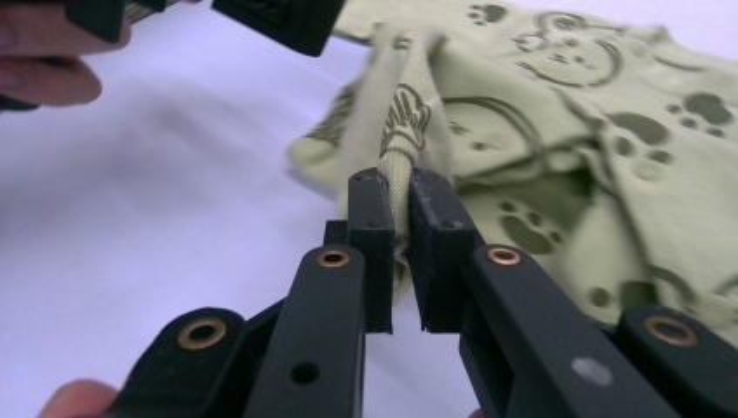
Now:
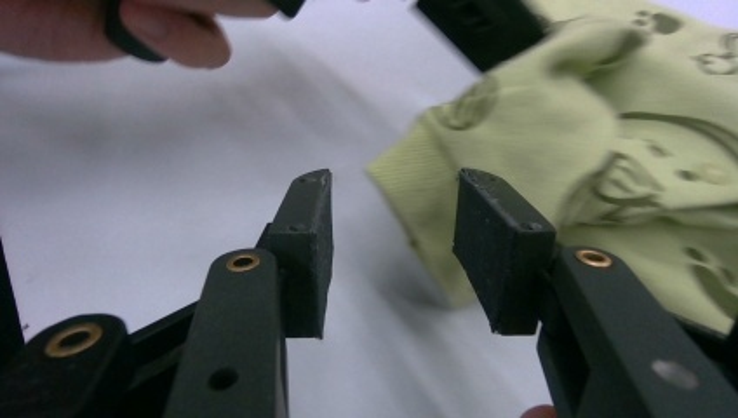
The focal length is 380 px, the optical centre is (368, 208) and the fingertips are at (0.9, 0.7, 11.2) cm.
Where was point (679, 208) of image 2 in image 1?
[474, 174]
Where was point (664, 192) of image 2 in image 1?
[458, 164]
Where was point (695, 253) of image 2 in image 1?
[507, 205]
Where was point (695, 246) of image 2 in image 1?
[508, 200]
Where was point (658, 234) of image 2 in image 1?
[478, 197]
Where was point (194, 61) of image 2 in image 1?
[61, 100]
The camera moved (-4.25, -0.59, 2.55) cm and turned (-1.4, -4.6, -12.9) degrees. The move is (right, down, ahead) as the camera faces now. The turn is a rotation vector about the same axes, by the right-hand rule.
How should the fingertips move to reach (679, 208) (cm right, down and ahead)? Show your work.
Same point in image 1: (474, 174)
Lens distortion: small
Without the rotation = (474, 174) rotated by (1.4, 4.6, 12.9) degrees = (514, 192)
Parallax in x = 514 - 679 = -165 px
Pixels from centre = 514 - 368 = 146 px
Depth = (focal length * move right - pixels from centre * move ahead) / parallax = (380 * (-4.25) - 146 * 2.55) / (-165) = (-1615 - 372.3) / (-165) = -1987.3 / (-165) = 12.0 cm
Right of the camera = (x - centre x) * depth / focal length = (679 - 368) * 12.0 / 380 = 9.8 cm
Down from the camera = (y - centre y) * depth / focal length = (208 - 208) * 12.0 / 380 = 0.0 cm
Offset = (right, down, depth) - fingertips = (9.8, 0.0, 12.0) - (0.9, 0.7, 11.2) = (8.9, -0.7, 0.8) cm
Would closing now pinch that exact spot? no
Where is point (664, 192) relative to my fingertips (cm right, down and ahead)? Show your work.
Same point in image 1: (458, 164)
Lens distortion: small
Without the rotation = (458, 164) rotated by (1.4, 4.6, 12.9) degrees = (500, 179)
Parallax in x = 500 - 664 = -164 px
Pixels from centre = 500 - 368 = 132 px
Depth = (focal length * move right - pixels from centre * move ahead) / parallax = (380 * (-4.25) - 132 * 2.55) / (-164) = (-1615 - 336.6) / (-164) = -1951.6 / (-164) = 11.9 cm
Right of the camera = (x - centre x) * depth / focal length = (664 - 368) * 11.9 / 380 = 9.3 cm
Down from the camera = (y - centre y) * depth / focal length = (192 - 208) * 11.9 / 380 = -0.5 cm
Offset = (right, down, depth) - fingertips = (9.3, -0.5, 11.9) - (0.9, 0.7, 11.2) = (8.4, -1.2, 0.7) cm
Would closing now pinch that exact spot? no
